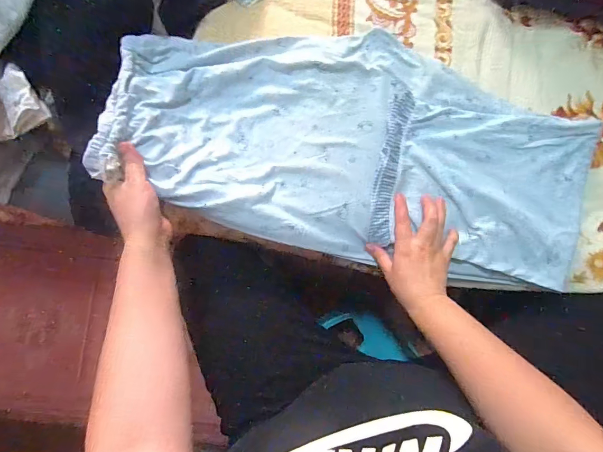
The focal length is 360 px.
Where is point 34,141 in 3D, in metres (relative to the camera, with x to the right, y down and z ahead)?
(-0.332, -0.106, 0.453)

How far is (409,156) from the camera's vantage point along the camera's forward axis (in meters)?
0.480

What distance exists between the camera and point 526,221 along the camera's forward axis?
483 millimetres

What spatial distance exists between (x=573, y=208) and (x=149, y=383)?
1.801ft

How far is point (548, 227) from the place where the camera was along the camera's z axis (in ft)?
1.572

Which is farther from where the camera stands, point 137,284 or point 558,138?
point 558,138

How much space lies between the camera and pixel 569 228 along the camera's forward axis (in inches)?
18.68

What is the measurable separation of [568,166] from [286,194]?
38.3 cm

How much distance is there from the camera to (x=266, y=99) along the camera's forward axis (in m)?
0.484

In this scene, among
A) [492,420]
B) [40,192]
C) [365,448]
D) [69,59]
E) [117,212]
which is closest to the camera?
[365,448]

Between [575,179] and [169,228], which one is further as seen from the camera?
[575,179]

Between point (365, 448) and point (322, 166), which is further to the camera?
point (322, 166)

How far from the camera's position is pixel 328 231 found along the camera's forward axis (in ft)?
1.605

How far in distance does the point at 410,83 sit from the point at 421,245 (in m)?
0.217

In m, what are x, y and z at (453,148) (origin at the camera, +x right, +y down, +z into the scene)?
(0.204, -0.104, 0.481)

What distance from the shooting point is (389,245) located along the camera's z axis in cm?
49.1

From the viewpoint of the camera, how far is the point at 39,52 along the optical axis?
0.417 meters

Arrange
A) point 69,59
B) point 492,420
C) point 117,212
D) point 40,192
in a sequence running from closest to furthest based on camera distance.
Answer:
point 492,420 → point 117,212 → point 69,59 → point 40,192

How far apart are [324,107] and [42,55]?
0.339m

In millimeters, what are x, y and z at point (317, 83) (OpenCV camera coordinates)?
(21, -189, 476)

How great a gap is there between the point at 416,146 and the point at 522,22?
0.835 ft

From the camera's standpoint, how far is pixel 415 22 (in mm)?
501

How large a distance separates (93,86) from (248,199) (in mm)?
245
